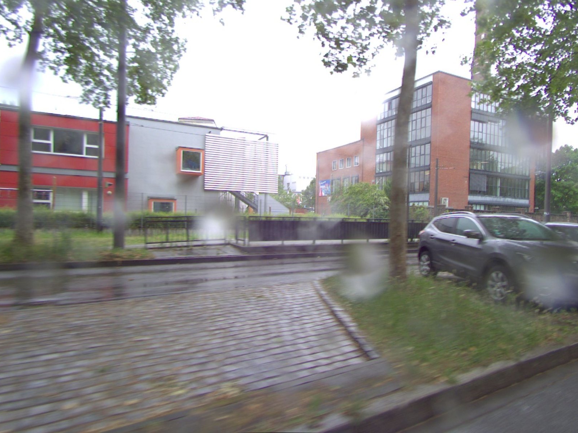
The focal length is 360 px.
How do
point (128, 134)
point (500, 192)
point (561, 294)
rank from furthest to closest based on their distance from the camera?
point (500, 192)
point (128, 134)
point (561, 294)

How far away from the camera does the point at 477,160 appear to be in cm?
4485

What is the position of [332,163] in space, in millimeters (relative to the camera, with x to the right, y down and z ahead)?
(7248, -8582, 59902)

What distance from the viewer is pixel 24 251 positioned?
28.4 ft

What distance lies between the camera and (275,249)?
484 inches

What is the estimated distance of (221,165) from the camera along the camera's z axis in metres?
26.8

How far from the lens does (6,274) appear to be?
29.3 ft

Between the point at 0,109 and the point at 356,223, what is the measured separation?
2139cm

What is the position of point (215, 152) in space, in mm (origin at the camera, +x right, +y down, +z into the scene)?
(-5529, -4645, 26740)

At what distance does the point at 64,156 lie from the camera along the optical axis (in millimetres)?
22036

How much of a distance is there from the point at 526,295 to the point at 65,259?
1030cm

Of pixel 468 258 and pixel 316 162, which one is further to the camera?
pixel 316 162

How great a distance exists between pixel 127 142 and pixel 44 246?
16753 millimetres

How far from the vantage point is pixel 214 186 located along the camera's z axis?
88.3 feet

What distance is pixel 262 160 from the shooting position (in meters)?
28.4

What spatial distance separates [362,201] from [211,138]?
1586cm

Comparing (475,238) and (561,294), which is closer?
(561,294)

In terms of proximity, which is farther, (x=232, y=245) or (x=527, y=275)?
(x=232, y=245)

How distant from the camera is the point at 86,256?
9.33m

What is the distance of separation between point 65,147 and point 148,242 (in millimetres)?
15347

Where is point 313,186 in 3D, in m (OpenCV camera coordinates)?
(4.76, -5.68, 68.84)

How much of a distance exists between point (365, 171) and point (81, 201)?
38389mm

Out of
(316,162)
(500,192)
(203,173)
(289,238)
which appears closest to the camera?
(289,238)
